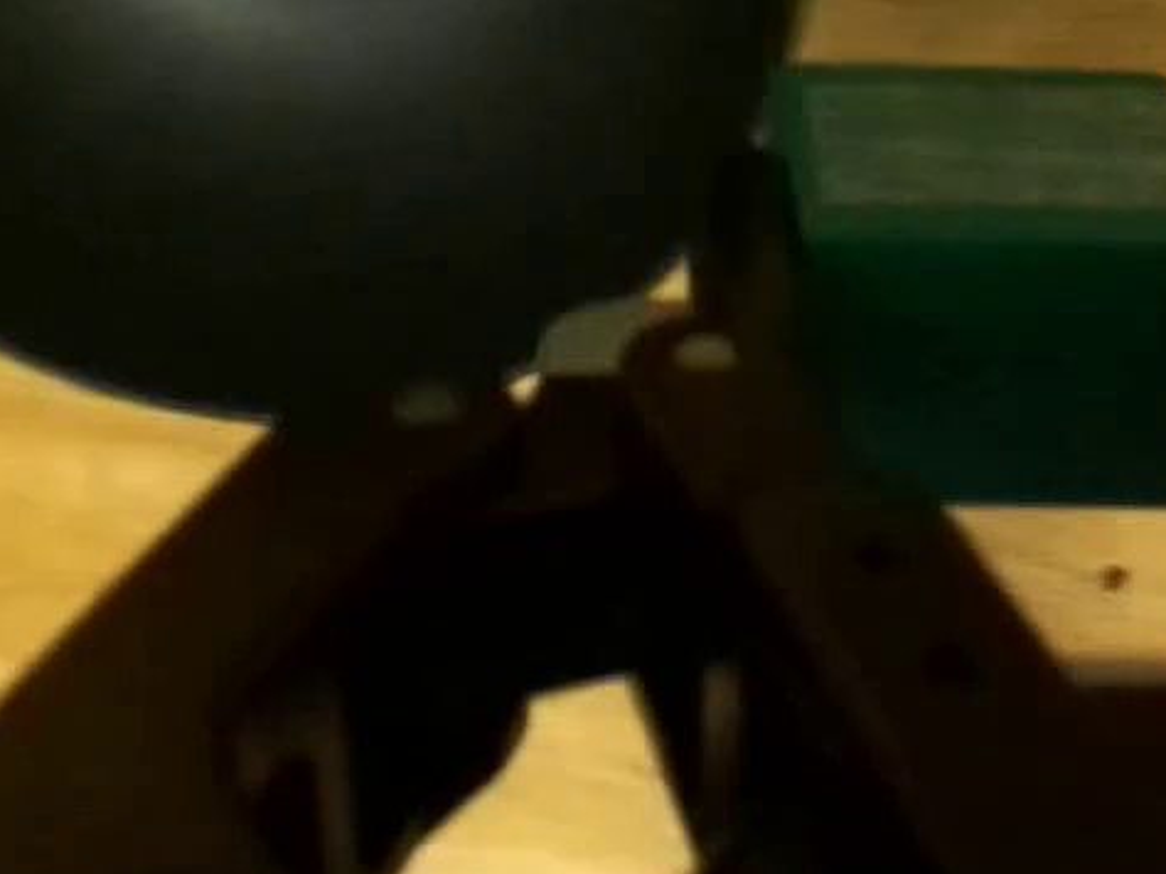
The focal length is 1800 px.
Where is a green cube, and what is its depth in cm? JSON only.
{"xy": [1039, 244], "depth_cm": 14.3}
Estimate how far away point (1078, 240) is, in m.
0.14
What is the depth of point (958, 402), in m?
0.15
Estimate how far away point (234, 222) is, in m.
0.29
